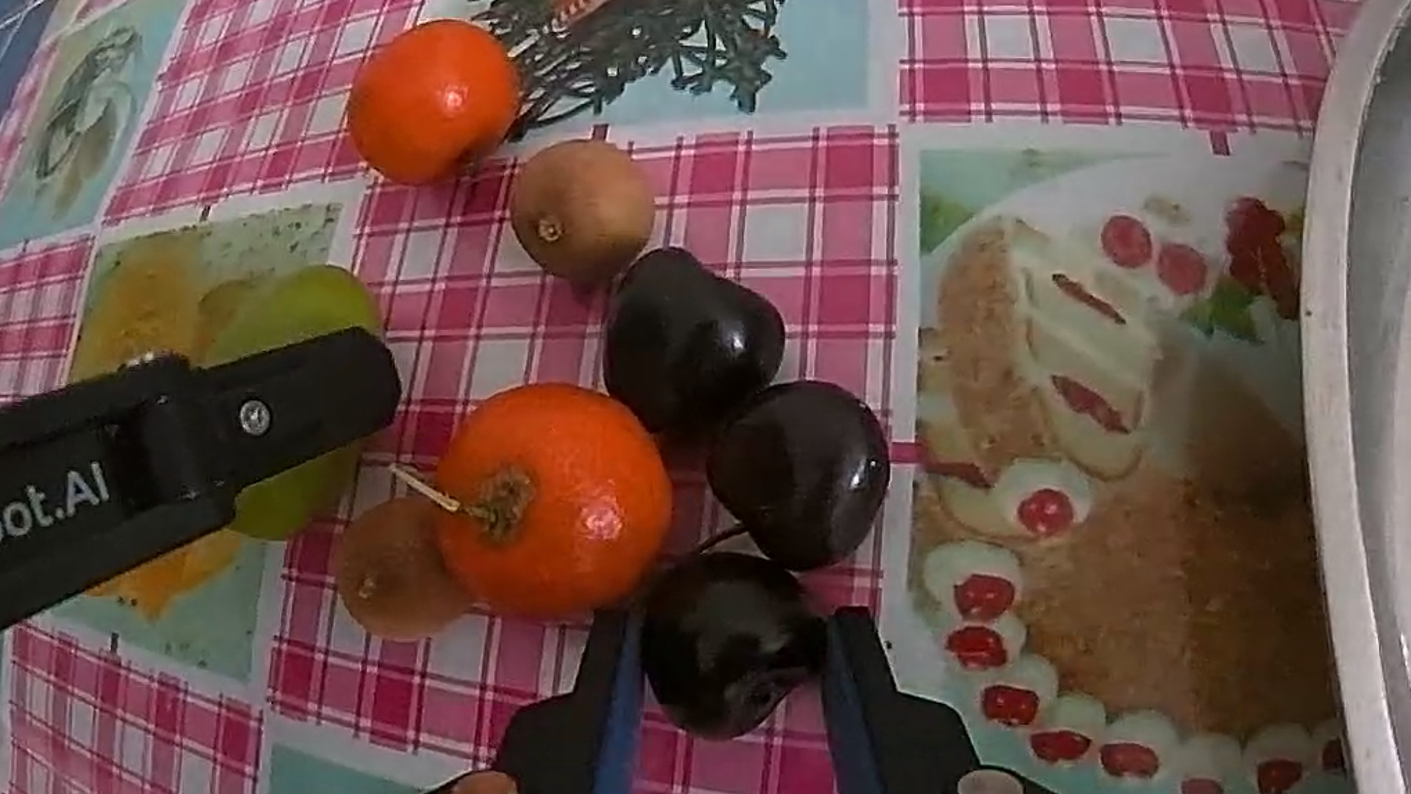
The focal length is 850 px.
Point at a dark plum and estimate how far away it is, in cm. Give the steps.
Position in the image: (730, 643)
Edges: (662, 571), (781, 701)
Size in the image = √((781 - 662)² + (701 - 571)²) = 176 px
Real size ≈ 2.6 cm
Distance = focal length · real size / size in the image = 850 · 2.6 / 176 = 12.6 cm
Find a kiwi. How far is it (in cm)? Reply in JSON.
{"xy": [393, 566], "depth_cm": 12.9}
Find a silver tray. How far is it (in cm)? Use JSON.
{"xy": [1375, 517], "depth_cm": 10.3}
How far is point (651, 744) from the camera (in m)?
0.13
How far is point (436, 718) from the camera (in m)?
0.14
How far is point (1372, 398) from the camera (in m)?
0.11
